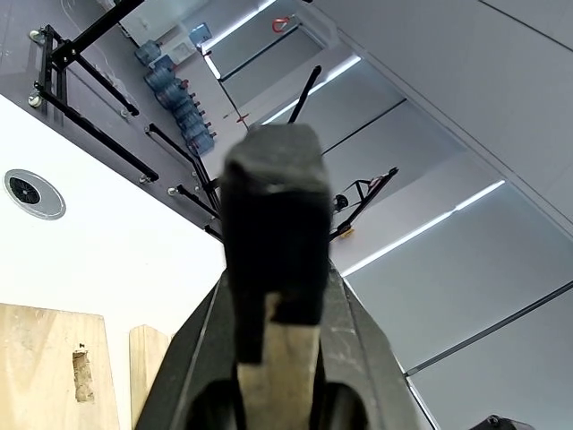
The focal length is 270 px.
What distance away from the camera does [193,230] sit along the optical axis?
0.587m

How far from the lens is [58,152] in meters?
0.345

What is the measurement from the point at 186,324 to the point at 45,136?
416 millimetres

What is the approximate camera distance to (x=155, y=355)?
278mm

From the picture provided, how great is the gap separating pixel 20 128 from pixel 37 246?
0.162 metres

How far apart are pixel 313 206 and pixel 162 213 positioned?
51.3 centimetres

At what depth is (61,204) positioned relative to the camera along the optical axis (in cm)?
30.3

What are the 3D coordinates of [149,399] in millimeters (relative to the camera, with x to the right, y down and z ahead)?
(-27, 33, 54)

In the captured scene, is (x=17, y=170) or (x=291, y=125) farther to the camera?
(x=17, y=170)

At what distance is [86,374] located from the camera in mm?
204

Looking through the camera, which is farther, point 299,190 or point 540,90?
point 540,90

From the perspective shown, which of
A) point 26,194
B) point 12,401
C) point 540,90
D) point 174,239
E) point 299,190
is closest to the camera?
point 299,190

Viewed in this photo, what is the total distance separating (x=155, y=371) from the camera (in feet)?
0.882

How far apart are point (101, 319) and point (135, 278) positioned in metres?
0.110

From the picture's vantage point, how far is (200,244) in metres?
0.576

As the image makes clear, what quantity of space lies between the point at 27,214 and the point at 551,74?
2.609 metres

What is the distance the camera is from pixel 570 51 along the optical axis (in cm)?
152.4

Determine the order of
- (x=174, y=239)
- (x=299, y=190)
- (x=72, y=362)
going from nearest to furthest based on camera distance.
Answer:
(x=299, y=190), (x=72, y=362), (x=174, y=239)

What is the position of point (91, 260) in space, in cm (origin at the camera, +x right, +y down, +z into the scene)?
(-21.2, 2.8, 29.7)

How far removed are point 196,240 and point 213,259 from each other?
0.056 meters

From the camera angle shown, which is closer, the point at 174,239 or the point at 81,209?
the point at 81,209

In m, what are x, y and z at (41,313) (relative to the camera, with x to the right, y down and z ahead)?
(-0.176, 0.057, 0.195)

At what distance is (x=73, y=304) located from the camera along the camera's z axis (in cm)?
25.1
